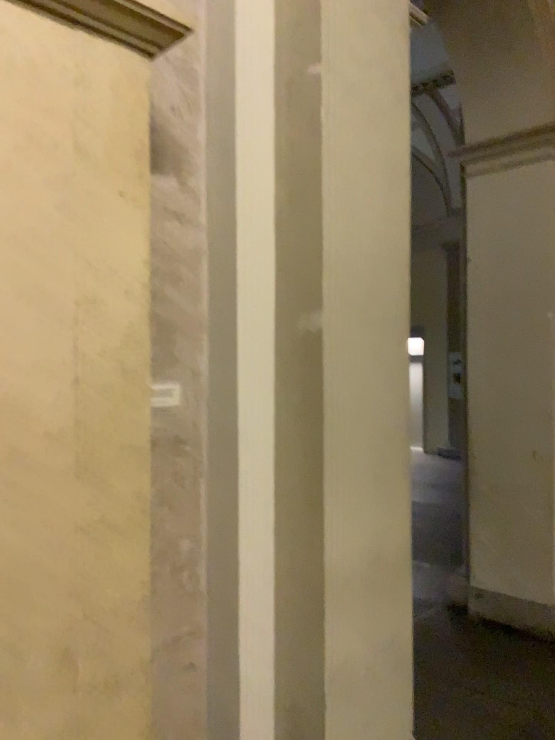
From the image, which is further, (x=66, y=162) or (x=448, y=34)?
(x=448, y=34)

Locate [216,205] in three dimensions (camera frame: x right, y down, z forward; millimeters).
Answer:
(-208, -547, 2086)

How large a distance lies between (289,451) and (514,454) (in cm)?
249

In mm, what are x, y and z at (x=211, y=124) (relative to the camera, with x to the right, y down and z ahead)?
(-229, -826, 2105)

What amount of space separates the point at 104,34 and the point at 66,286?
2.17ft

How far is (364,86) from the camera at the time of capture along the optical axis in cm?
222

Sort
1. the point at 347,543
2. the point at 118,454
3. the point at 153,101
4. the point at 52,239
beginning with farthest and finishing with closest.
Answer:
the point at 347,543 > the point at 153,101 > the point at 118,454 > the point at 52,239

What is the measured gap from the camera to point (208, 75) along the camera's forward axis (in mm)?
2107

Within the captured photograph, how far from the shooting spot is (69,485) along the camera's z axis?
152 centimetres

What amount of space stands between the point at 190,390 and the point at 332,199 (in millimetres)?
796

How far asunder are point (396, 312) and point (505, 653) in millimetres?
2503

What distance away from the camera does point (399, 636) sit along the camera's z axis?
2.38 metres

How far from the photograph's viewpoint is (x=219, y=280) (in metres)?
2.08

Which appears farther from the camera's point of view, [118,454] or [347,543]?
[347,543]

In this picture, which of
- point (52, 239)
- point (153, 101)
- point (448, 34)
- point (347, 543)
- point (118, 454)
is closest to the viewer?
point (52, 239)

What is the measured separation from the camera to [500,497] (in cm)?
413

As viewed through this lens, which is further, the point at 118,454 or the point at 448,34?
the point at 448,34

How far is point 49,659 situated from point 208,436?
0.83m

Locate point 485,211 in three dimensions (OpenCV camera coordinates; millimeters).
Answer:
(1398, -1059, 4191)

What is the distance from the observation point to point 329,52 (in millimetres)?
2070

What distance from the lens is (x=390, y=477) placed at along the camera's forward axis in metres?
2.33

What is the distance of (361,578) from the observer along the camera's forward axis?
219cm

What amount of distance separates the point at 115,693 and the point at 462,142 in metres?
4.04
